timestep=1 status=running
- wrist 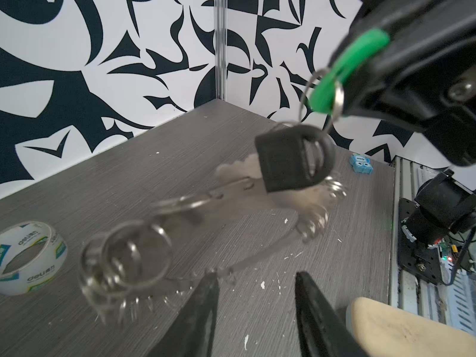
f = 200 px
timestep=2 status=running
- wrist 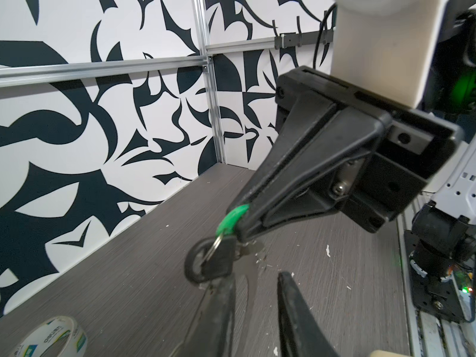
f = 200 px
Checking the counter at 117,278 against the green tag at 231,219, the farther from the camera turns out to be the counter.
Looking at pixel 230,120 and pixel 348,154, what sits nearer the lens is pixel 348,154.
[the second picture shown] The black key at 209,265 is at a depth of 8.9 centimetres.
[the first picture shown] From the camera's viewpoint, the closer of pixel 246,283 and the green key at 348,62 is the green key at 348,62.
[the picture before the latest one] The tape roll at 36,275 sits 31.9 centimetres from the camera.
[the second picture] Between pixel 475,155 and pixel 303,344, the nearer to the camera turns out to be pixel 303,344.
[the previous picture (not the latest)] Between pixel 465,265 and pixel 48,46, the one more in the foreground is pixel 465,265.
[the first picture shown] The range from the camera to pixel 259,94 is 80.5 centimetres.
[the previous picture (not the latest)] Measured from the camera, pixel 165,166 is 53.8 centimetres away.
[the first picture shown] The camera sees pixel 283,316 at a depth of 30.7 centimetres.
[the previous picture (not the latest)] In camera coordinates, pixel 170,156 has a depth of 56.8 centimetres.
